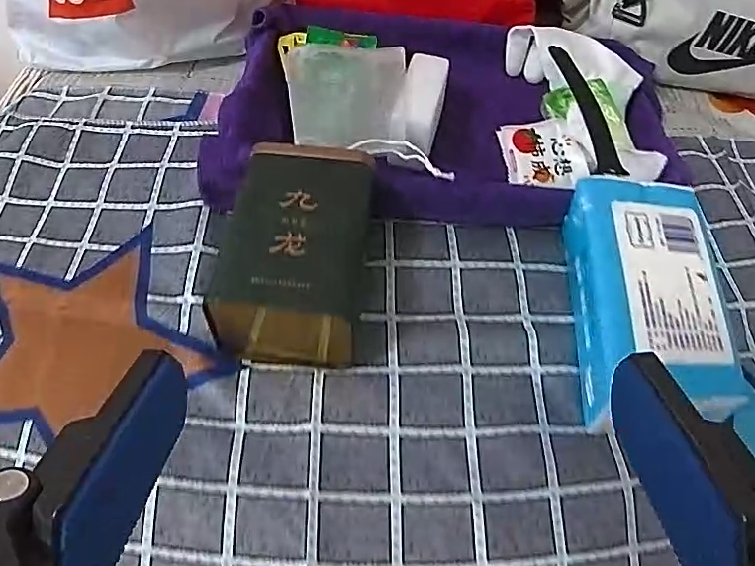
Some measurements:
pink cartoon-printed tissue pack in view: false
brown star visible: true
pixel of the purple cloth: column 232, row 162
grey Nike pouch pixel: column 707, row 4
dark green tea tin pixel: column 291, row 261
